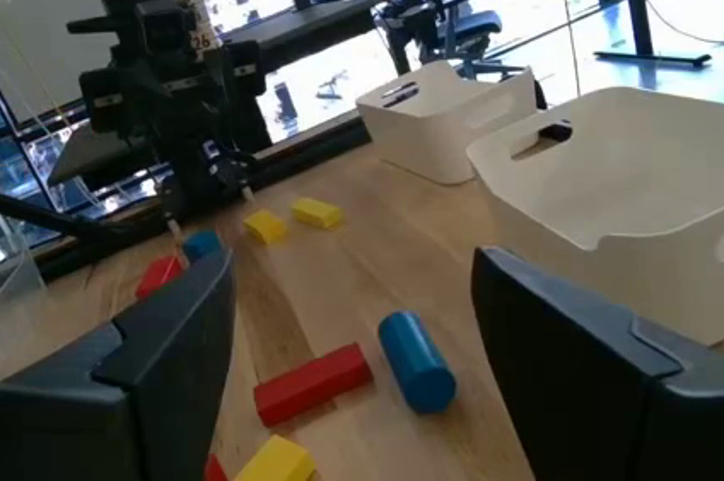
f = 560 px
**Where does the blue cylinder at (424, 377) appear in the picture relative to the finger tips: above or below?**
Below

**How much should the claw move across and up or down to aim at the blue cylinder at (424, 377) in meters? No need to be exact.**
Right by 0.05 m, down by 0.16 m

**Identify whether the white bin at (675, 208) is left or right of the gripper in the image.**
Right

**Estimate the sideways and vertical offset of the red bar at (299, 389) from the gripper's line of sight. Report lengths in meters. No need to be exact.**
Left by 0.02 m, down by 0.20 m

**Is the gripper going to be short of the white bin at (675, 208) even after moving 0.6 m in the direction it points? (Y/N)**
N

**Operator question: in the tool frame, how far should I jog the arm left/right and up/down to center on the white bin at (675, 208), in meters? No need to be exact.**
Right by 0.26 m, down by 0.11 m

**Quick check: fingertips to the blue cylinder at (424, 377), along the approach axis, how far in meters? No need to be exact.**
0.16 m

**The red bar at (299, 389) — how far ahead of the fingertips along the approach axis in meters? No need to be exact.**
0.18 m

